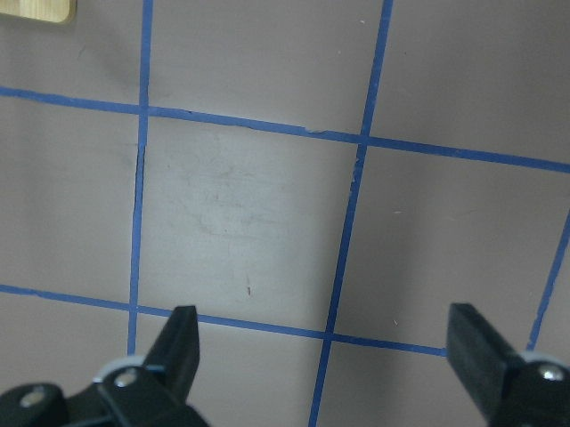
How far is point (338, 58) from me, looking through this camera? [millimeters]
431mm
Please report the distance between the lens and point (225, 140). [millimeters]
456mm
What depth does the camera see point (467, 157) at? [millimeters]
449mm
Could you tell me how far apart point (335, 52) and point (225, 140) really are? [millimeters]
148mm
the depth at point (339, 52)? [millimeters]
430mm
